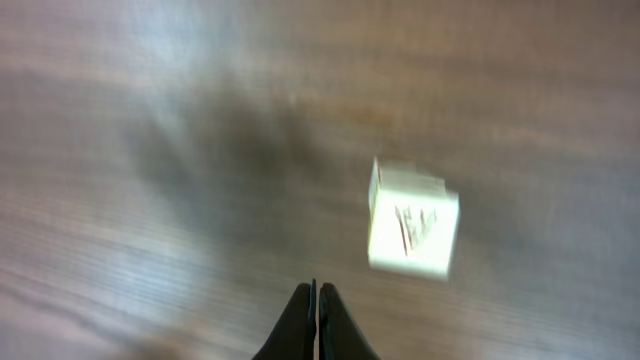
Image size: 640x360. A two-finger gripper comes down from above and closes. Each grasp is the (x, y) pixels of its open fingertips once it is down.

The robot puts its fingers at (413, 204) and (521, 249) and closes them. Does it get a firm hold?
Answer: No

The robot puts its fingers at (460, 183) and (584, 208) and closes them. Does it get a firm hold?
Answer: No

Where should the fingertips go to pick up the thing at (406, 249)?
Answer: [[347, 204], [462, 220]]

